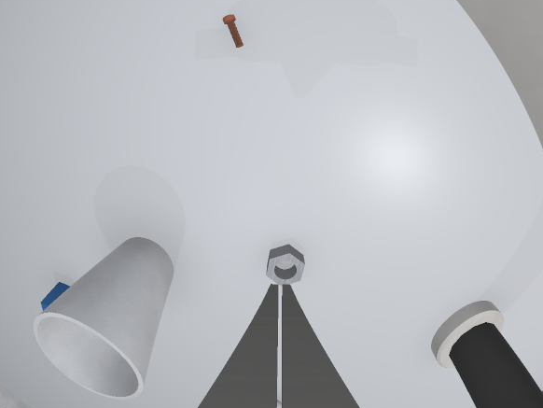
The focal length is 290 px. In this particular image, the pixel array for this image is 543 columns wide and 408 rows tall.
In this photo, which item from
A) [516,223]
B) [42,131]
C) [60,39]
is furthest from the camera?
[516,223]

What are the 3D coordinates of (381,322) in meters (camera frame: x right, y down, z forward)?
(0.102, 0.111, 0.242)

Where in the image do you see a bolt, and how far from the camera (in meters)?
[233, 29], 0.155 meters

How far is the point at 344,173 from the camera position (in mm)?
193

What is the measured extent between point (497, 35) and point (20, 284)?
29.40 inches

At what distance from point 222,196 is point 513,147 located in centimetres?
24.1

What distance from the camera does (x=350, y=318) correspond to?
0.786 ft

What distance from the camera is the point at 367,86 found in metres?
0.171

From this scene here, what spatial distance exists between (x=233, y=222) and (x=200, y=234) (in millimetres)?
28

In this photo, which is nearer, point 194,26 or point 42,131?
point 194,26

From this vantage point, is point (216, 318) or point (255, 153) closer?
point (255, 153)

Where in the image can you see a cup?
(112, 314)

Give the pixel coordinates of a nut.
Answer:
(285,274)

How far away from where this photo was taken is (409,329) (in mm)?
247

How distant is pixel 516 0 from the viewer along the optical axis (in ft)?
0.706

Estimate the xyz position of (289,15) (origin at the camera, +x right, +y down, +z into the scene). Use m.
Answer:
(0.010, -0.119, 0.156)

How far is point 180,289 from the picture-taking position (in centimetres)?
23.0

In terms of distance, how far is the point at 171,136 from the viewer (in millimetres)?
185

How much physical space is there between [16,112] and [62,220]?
0.107 meters

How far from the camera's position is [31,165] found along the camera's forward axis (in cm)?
19.1
